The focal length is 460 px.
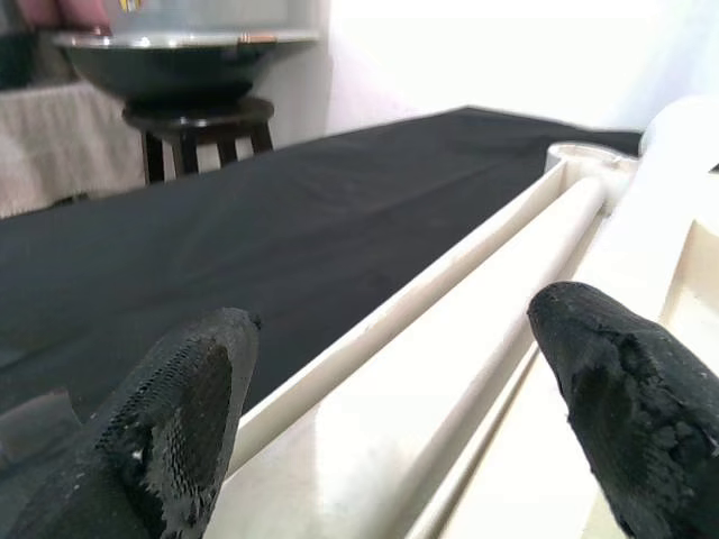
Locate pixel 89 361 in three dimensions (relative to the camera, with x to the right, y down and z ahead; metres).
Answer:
(-0.115, 0.040, 0.191)

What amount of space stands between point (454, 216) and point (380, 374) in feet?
0.725

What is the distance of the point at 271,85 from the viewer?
36.60 inches

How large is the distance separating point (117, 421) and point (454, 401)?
0.271 ft

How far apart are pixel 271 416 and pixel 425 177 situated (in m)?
0.314

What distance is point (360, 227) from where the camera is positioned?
12.11 inches

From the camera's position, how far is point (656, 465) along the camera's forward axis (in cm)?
6.4

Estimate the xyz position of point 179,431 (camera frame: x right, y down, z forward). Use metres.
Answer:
(-0.027, 0.024, 0.066)

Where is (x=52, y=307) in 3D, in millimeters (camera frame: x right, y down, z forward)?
(-152, 21, 222)

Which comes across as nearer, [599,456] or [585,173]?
[599,456]

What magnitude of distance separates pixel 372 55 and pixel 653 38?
0.419 meters

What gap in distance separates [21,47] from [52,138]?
0.160 metres

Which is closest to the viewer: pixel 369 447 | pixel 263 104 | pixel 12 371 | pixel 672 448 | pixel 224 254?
pixel 672 448

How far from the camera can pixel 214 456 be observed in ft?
0.254

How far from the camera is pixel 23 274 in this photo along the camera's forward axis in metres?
0.245

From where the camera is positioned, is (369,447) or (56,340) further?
(56,340)

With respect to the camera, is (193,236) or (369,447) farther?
(193,236)

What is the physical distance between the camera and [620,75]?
20.90 inches

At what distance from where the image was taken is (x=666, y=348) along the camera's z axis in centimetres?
6.7

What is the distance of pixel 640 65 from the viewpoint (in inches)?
20.23

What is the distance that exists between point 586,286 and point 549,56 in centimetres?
58.8

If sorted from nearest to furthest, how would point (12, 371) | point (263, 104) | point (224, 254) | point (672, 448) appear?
point (672, 448) < point (12, 371) < point (224, 254) < point (263, 104)

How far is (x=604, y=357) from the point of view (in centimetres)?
7.4
